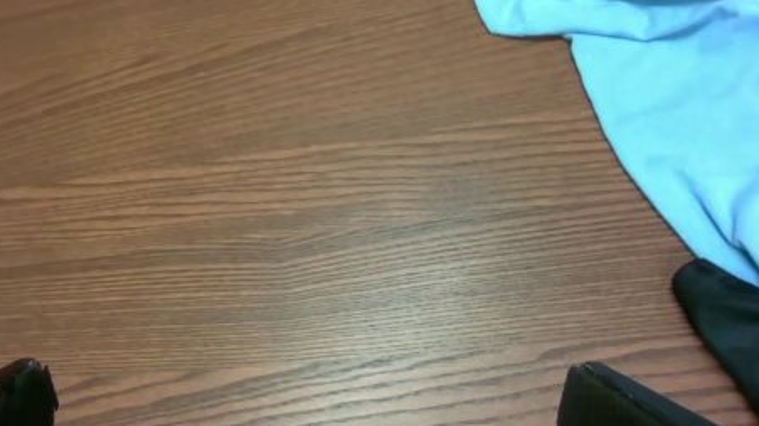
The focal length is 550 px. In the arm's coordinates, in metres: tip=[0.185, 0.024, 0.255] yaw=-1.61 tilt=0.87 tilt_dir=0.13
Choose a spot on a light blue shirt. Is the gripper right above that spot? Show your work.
Light blue shirt: pixel (709, 46)
Spot straight below the gripper: (390, 423)
Gap right in the image: about 0.235 m
Gap up in the image: about 0.243 m
Image right, in the arm's axes = (cos(yaw), sin(yaw)) = (cos(-1.61), sin(-1.61)) = (-0.039, -0.999)
Image up, in the arm's axes = (-sin(yaw), cos(yaw)) = (0.999, -0.039)
Move = gap right * image right + gap up * image up = 0.235 * (-0.039, -0.999) + 0.243 * (0.999, -0.039) = (0.234, -0.244) m
New position = tip + move = (0.185, 0.024) + (0.234, -0.244) = (0.419, -0.220) m
Distance to move = sqrt(0.234^2 + (-0.244)^2) = 0.338 m
Lined up (within 0.02 m)? 0.338 >= 0.02, so no
